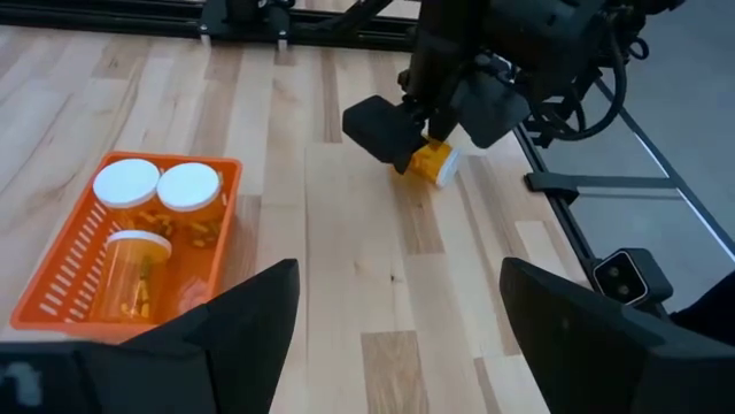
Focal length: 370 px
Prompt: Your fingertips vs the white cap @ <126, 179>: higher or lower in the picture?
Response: lower

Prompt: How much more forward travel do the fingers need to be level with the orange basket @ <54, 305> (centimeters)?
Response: 11.2 centimeters

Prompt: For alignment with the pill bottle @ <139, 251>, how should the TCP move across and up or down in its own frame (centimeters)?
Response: left: 18.4 centimeters; down: 6.9 centimeters

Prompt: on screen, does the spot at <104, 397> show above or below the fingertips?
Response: below

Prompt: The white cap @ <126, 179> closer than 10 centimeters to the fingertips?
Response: no

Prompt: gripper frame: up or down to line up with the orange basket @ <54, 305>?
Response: down

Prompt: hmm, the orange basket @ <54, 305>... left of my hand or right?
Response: left

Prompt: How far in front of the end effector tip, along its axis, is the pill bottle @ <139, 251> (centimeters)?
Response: 15.4 centimeters

